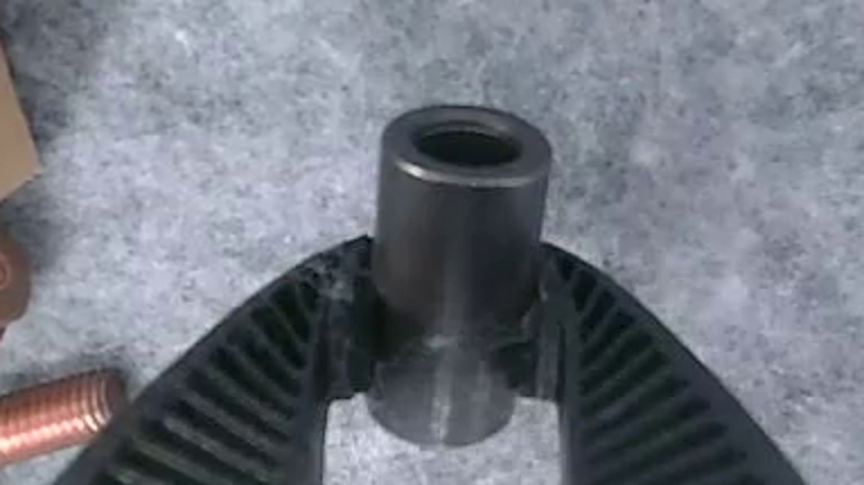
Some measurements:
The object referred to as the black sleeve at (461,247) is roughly 3.9cm long.
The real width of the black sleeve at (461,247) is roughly 1.9cm.
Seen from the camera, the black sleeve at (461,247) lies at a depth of 10.6cm.
